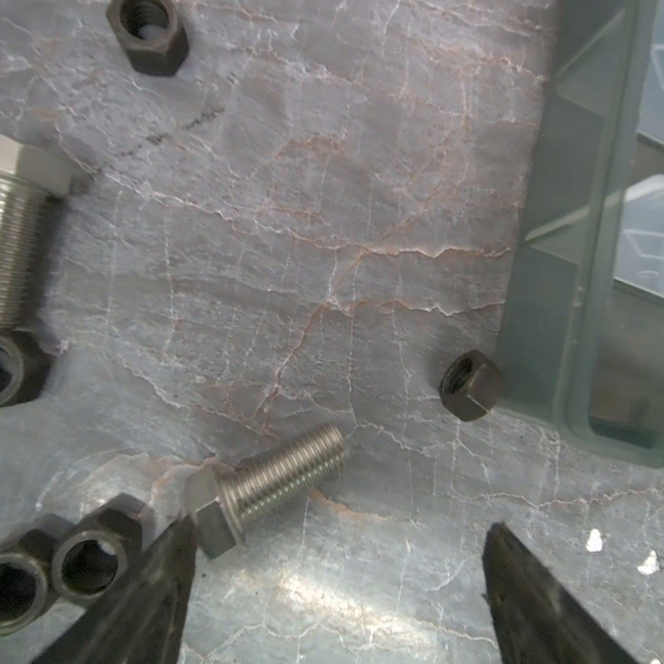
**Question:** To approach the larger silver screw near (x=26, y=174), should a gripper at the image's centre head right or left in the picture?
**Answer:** left

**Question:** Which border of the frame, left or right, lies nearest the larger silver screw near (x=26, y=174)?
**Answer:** left

